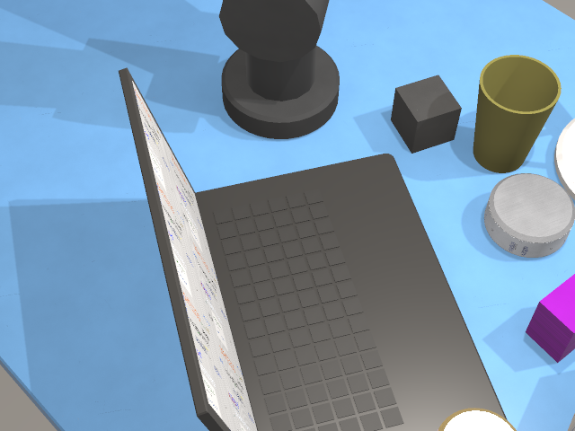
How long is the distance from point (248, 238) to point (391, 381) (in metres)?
0.20

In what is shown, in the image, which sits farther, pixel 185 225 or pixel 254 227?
pixel 254 227

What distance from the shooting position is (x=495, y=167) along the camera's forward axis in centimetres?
97.3

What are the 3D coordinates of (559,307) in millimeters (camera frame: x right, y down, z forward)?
(241, 82, 821)

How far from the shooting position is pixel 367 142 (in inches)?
39.51

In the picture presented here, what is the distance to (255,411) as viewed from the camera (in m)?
0.81

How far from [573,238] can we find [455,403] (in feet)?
0.76

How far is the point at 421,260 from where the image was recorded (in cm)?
90.2

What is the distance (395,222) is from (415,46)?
0.869ft

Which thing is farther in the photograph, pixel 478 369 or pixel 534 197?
pixel 534 197

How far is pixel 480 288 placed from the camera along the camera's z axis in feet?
2.95

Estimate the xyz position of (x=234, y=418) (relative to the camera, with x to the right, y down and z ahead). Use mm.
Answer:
(-40, 153, 698)

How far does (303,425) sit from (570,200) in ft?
1.15

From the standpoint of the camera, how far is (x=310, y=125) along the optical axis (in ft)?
3.26

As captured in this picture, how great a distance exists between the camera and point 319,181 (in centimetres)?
95.7

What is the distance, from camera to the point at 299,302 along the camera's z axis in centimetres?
87.4

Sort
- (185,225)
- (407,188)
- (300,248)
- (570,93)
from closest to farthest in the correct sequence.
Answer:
1. (185,225)
2. (300,248)
3. (407,188)
4. (570,93)
